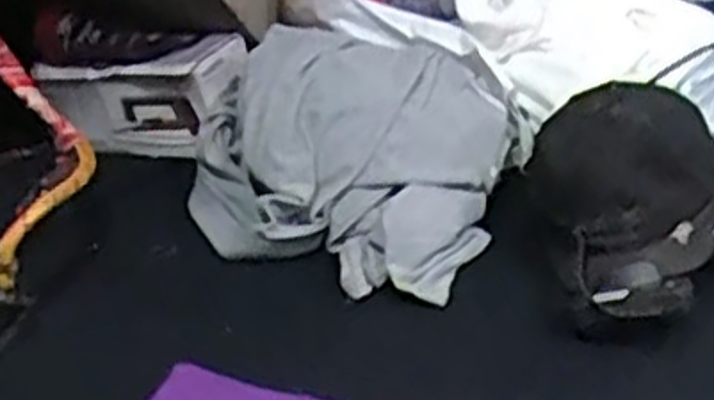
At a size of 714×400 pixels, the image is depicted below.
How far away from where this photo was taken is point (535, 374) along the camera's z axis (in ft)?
3.050

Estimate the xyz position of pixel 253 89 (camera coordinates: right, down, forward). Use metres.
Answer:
(-0.105, -0.112, 1.116)

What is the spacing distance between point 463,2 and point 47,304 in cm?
56.0

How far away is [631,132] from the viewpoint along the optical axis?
974mm

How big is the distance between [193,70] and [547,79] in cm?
39.4

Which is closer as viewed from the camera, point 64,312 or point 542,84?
point 64,312

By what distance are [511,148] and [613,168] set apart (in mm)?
191

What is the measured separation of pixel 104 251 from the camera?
109.3 cm

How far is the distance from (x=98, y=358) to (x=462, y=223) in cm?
36.4

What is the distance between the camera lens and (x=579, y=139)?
986 mm

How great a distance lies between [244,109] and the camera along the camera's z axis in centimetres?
112.7

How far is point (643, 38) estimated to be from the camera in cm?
118.7

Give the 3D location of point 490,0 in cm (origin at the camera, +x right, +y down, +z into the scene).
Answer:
(15.1, -22.5, 123.7)

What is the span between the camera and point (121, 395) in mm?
1062

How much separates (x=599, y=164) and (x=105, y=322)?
473 mm

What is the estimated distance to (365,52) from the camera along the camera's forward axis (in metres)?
1.171

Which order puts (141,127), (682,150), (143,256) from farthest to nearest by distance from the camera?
(141,127), (143,256), (682,150)

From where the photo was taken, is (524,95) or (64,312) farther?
(524,95)

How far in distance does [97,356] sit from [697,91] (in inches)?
26.39

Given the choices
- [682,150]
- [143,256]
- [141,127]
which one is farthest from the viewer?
[141,127]

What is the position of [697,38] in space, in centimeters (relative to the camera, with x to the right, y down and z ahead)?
(37.3, -17.8, 120.1)

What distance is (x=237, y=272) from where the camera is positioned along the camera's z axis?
106.4 centimetres

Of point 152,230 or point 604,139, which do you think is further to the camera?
point 152,230
